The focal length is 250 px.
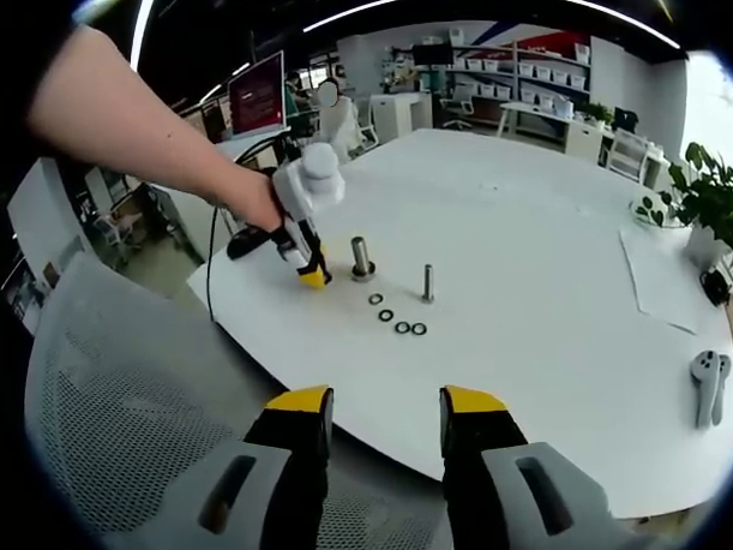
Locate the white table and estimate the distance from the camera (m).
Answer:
[540,279], 0.321 m

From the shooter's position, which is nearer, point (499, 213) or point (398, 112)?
point (499, 213)

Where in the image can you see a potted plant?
(702, 207)

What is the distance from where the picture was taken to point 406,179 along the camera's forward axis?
63.4cm

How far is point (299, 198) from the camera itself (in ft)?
0.865

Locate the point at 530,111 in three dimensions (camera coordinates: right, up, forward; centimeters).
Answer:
(183.3, 187.1, 195.2)

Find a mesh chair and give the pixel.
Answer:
(121,399)

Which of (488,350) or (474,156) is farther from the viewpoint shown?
(474,156)

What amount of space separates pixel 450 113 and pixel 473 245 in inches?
198.07

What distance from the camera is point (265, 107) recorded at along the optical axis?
603mm

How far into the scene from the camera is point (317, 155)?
0.246 metres

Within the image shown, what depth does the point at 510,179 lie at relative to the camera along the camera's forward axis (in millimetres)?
574

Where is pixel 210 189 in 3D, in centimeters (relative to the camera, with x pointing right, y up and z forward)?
(-16.9, 9.2, 22.4)

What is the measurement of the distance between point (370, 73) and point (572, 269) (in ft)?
17.830

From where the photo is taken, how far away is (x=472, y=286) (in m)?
0.339

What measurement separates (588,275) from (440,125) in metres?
4.682

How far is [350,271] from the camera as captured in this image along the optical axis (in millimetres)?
403

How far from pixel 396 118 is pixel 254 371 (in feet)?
12.356

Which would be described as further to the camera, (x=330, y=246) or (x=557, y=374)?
(x=330, y=246)

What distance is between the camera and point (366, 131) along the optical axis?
228.1cm
